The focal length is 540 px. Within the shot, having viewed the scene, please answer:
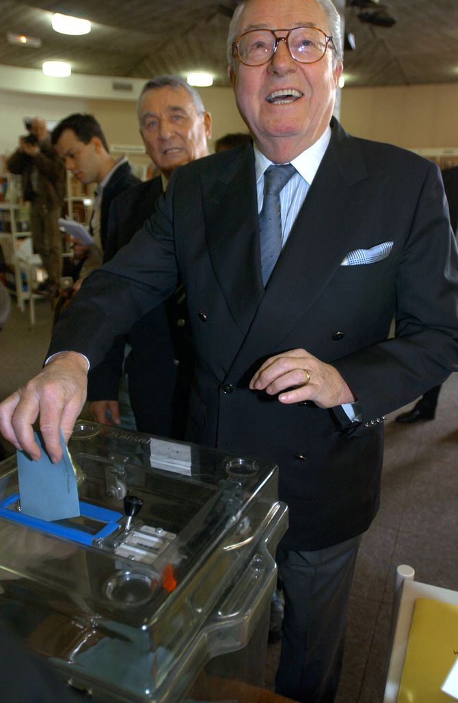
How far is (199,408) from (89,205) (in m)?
6.20

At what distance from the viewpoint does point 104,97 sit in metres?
9.33

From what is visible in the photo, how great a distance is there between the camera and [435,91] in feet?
30.4

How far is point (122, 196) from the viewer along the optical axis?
186cm

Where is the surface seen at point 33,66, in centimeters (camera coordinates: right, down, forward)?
(-306, -447, 840)

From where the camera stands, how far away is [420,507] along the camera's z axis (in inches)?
100

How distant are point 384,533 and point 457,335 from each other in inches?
63.1

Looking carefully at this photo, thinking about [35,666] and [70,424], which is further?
[70,424]

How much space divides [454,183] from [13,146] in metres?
7.87

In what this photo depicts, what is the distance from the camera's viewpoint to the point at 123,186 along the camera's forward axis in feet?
7.41

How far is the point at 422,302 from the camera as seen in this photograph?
3.30ft

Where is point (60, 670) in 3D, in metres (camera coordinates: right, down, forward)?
(-0.17, 0.31, 0.53)

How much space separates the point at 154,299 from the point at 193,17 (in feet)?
19.1

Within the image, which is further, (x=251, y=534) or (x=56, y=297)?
(x=56, y=297)

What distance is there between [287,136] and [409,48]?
24.1 ft

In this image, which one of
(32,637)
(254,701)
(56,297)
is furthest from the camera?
(56,297)

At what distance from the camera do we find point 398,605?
888 mm

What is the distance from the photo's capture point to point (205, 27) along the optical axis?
622cm

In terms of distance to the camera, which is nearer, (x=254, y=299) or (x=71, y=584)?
(x=71, y=584)

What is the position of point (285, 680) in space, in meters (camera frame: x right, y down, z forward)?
(0.14, 0.80, 1.32)

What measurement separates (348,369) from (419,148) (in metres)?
9.99

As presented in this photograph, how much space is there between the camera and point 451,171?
136 inches

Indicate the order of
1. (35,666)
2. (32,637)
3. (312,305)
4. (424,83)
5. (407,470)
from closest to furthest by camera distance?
(35,666)
(32,637)
(312,305)
(407,470)
(424,83)
